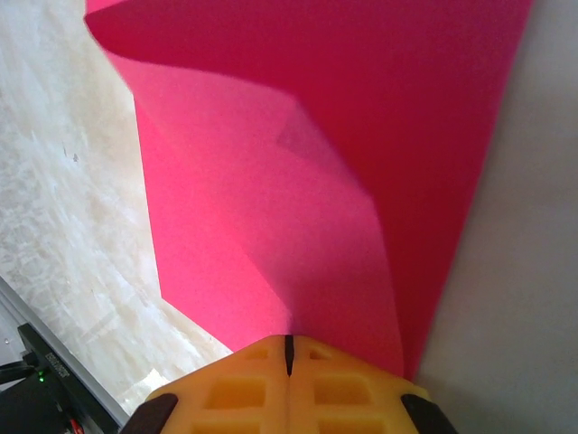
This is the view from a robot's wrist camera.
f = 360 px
Depth to pixel <120, 417>, please. Use mm. A rough figure will do.
257 mm
Which one is more distant from the lens: pixel <275, 96> or pixel <64, 26>?
Pixel <64, 26>
Check the photo: how much farther is pixel <223, 226> than pixel <476, 368>? Use mm. A rough figure will do.
38 mm
Please tell me the depth of pixel <231, 206> as seen from the camera. Use mm. A rough figure will do.
98 mm
Need depth of pixel <323, 217> from the camera. Use mm. A rough figure will do.
81 mm
Checking: how far is pixel <275, 96> from pixel <120, 417>? Use mm. A rough figure will do.
275 mm
